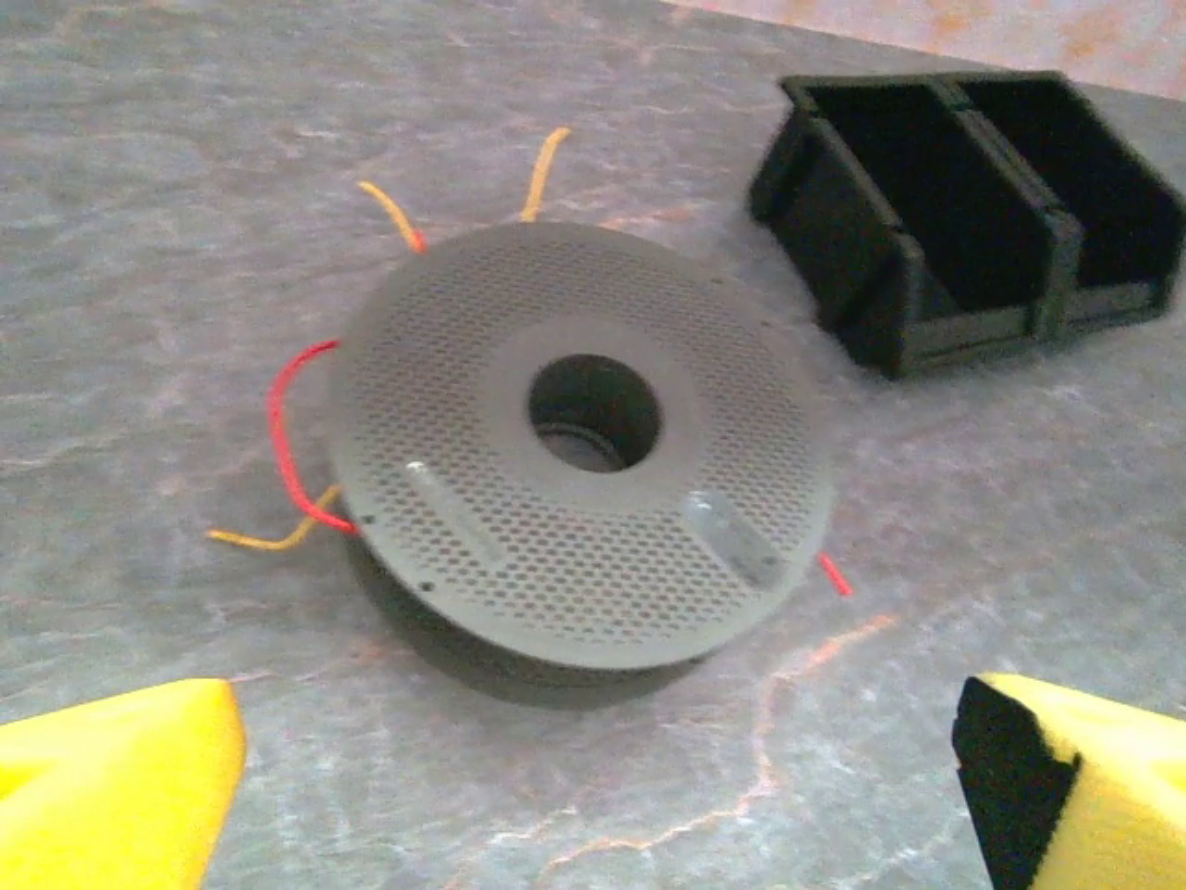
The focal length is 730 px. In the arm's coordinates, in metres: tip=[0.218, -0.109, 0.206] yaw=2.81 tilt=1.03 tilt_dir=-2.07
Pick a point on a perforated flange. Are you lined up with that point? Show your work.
Perforated flange: pixel (532, 351)
Going straight down, the gripper lands at: (453, 831)
Gap right in the image: about 0.010 m
Gap up in the image: about 0.164 m
Image right, in the arm's axes = (cos(yaw), sin(yaw)) = (cos(2.81), sin(2.81)) = (-0.946, 0.326)
Image up, in the arm's axes = (-sin(yaw), cos(yaw)) = (-0.326, -0.946)
Move = gap right * image right + gap up * image up = 0.010 * (-0.946, 0.326) + 0.164 * (-0.326, -0.946) = (-0.063, -0.152) m
Target = tip + move = (0.218, -0.109) + (-0.063, -0.152) = (0.155, -0.261) m
Length of the move = sqrt((-0.063)^2 + (-0.152)^2) = 0.165 m
Lined up (within 0.02 m)? 0.165 >= 0.02, so no
